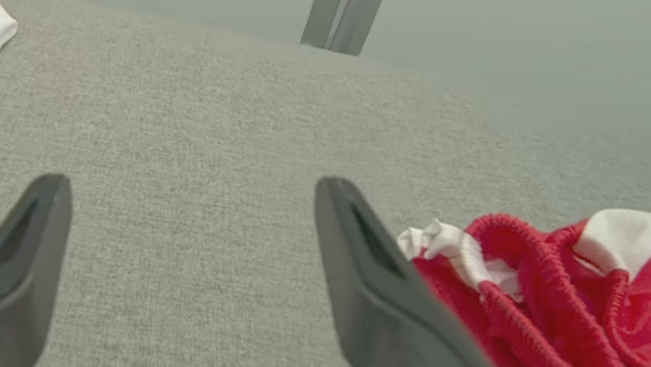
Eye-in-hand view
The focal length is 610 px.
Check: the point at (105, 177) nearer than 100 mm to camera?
Nope
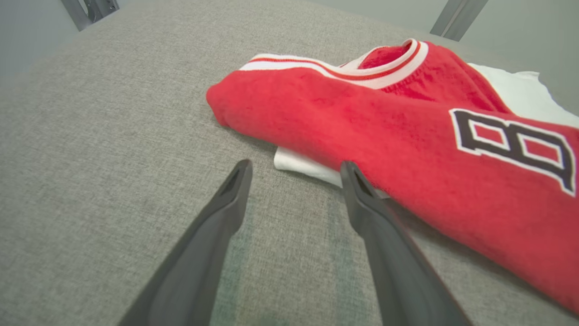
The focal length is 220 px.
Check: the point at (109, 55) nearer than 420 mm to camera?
Yep
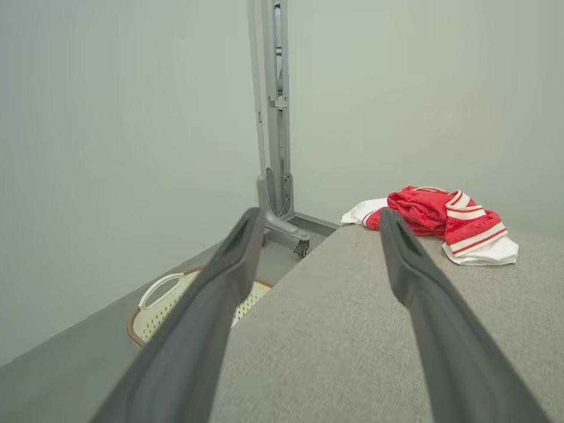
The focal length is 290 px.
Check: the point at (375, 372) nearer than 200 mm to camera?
Nope
